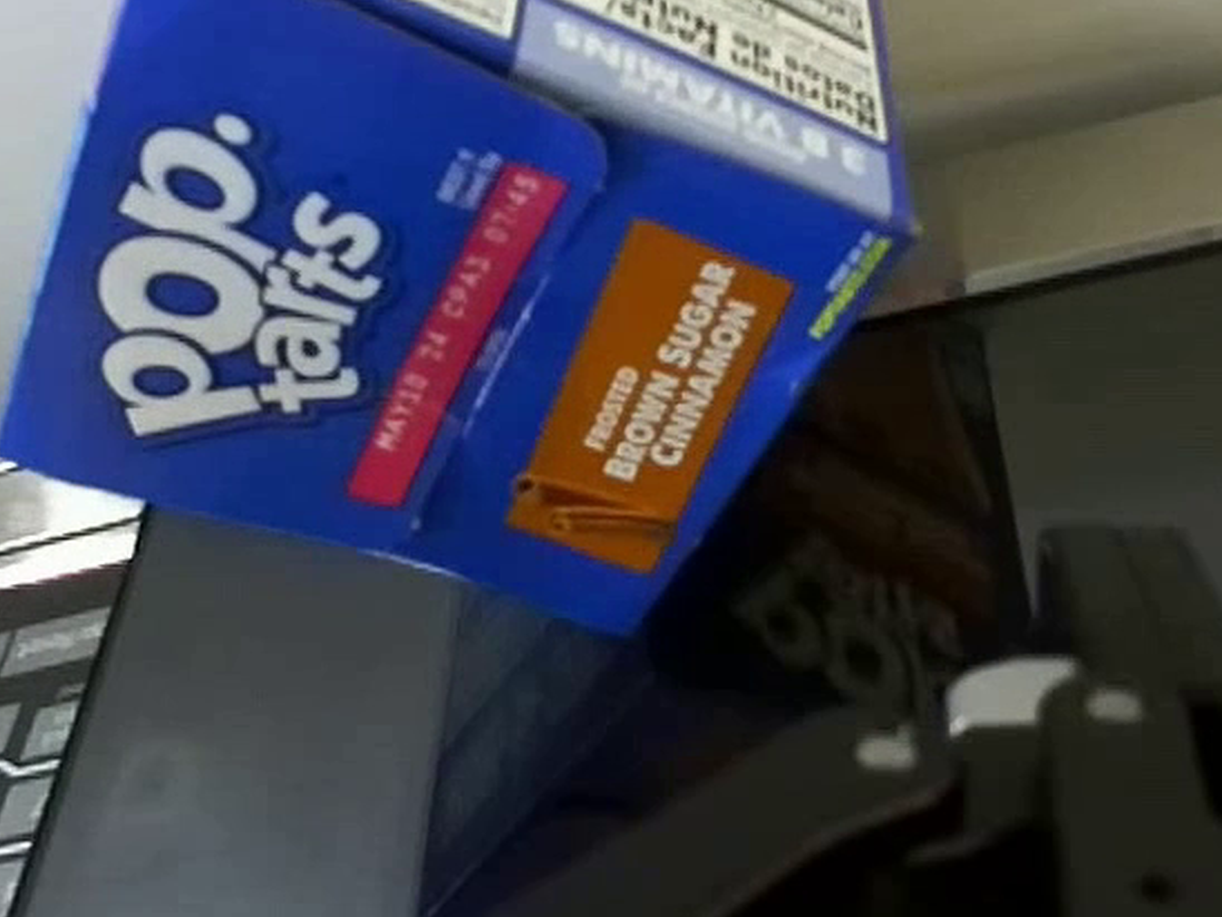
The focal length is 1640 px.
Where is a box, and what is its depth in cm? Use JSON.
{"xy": [438, 317], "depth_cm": 21.4}
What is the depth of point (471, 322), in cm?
21.6
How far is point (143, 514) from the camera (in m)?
0.32
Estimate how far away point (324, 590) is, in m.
0.29
